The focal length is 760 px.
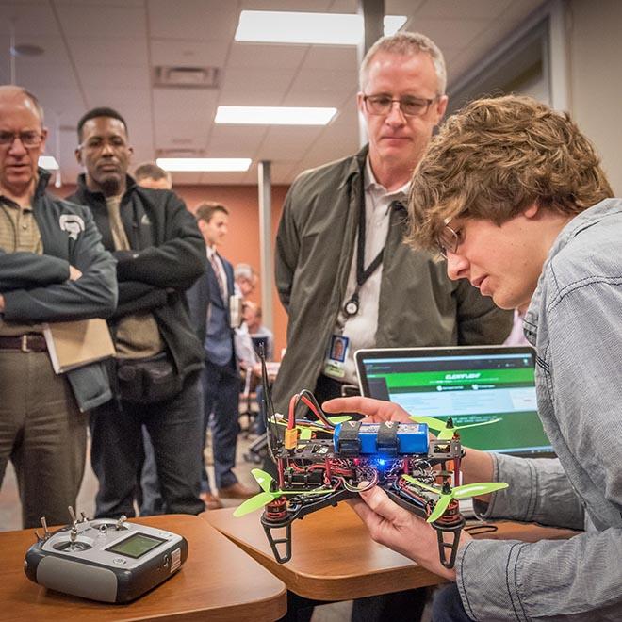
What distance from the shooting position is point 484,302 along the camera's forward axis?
1.99 meters

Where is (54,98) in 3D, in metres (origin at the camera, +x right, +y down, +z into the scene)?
(-2.37, -1.96, 6.98)

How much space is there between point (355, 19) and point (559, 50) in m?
1.43

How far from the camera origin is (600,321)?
0.86 metres

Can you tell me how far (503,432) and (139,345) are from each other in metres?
1.35

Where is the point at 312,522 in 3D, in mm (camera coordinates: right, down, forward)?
(3, 380, 1358)

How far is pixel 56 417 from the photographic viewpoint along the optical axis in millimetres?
2031

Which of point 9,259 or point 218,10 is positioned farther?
point 218,10

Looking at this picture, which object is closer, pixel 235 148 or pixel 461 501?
pixel 461 501

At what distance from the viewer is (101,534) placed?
111 centimetres

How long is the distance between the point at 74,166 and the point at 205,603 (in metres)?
9.61

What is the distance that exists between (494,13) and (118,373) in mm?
4146

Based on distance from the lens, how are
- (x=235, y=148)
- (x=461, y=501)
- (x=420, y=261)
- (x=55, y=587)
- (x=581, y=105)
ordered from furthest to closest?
(x=235, y=148) > (x=581, y=105) > (x=420, y=261) > (x=461, y=501) > (x=55, y=587)

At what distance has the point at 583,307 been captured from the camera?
874 mm

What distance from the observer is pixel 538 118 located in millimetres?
1153

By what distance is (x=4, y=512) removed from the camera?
180 inches

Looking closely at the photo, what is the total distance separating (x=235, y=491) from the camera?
15.3ft

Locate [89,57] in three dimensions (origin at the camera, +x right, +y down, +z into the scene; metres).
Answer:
(-1.75, -2.00, 5.96)

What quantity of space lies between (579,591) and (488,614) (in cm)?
13

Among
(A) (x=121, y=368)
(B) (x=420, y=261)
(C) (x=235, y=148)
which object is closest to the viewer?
(B) (x=420, y=261)

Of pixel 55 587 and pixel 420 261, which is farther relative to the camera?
pixel 420 261

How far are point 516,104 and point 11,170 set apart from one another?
158 cm

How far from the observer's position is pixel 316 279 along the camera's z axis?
2.01m
